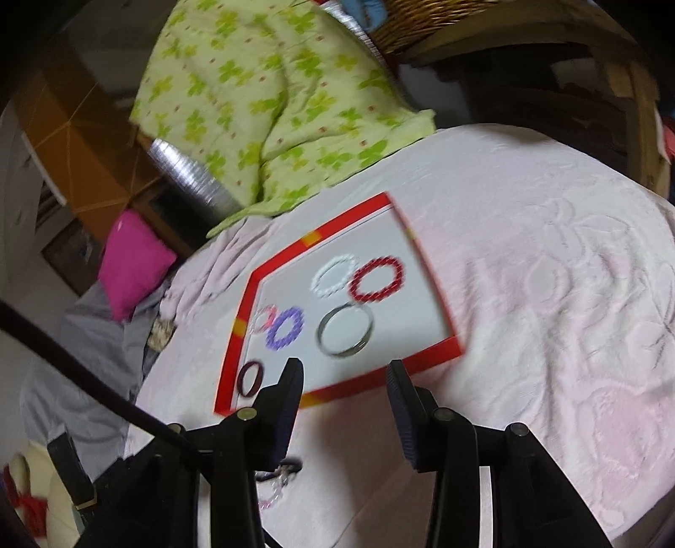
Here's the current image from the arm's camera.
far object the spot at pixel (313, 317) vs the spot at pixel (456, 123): spot at pixel (456, 123)
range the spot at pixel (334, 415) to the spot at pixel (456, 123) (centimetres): 107.6
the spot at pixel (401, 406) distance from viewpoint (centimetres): 8.8
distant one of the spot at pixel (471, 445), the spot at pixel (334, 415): spot at pixel (334, 415)
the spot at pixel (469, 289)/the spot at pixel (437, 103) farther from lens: spot at pixel (437, 103)
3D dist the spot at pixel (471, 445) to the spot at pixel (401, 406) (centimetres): 3.2
